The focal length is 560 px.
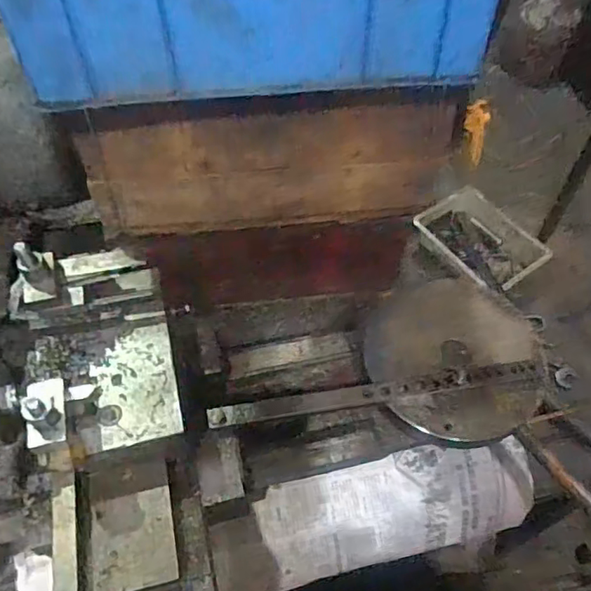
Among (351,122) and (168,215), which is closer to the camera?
(351,122)

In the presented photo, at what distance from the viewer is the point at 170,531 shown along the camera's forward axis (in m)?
0.452

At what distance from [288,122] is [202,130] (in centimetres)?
8.0

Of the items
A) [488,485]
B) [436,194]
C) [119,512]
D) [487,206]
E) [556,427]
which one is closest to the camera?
[119,512]

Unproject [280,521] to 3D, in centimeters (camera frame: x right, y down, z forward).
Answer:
(-1.6, 24.5, 58.2)

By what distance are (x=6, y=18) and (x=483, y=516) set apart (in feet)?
2.078

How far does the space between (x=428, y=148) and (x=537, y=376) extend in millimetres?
260

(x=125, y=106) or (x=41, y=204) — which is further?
(x=41, y=204)

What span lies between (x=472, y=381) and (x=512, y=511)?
7.52 inches

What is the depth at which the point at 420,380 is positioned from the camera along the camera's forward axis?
54.1 centimetres

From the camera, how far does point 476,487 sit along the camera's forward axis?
1.973ft

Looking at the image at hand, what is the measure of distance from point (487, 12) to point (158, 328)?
0.391 meters

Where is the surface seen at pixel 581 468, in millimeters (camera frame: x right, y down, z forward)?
(360, 217, 647)

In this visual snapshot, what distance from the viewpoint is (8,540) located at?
1.627 ft

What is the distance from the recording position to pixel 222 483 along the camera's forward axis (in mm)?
497

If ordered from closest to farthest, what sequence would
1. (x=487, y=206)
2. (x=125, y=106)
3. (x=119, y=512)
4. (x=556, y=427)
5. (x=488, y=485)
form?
(x=119, y=512), (x=125, y=106), (x=488, y=485), (x=556, y=427), (x=487, y=206)

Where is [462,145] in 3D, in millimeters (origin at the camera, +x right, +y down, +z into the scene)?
(291, -256, 974)

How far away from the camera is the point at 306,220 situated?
64.4 cm

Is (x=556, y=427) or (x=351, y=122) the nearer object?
(x=351, y=122)

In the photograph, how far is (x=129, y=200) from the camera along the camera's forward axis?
585 mm

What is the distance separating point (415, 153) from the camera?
58.0 centimetres

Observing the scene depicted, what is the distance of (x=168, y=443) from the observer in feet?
1.618

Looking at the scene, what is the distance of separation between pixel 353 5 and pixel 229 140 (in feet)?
0.537
